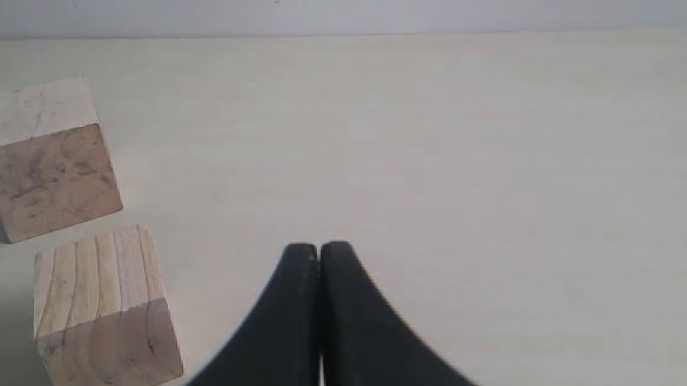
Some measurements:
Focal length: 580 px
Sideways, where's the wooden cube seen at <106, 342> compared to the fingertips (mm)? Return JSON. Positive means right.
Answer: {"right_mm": -98}
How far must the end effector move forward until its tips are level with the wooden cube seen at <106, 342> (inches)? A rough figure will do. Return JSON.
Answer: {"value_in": 5}
